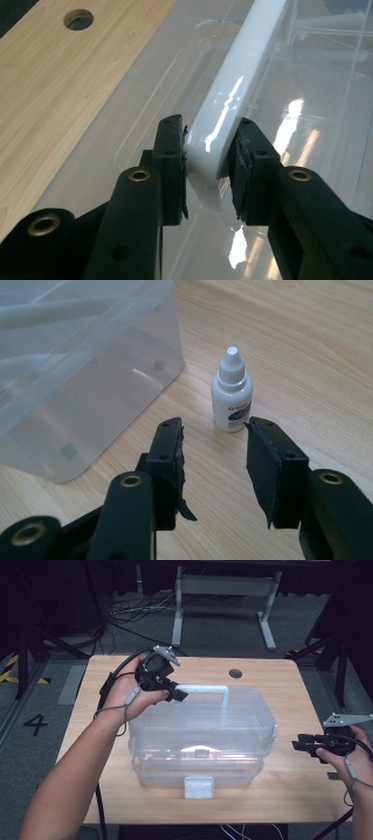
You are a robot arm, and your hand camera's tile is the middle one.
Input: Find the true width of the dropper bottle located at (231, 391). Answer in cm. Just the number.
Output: 2.9
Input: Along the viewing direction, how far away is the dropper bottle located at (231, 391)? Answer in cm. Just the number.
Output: 17.3
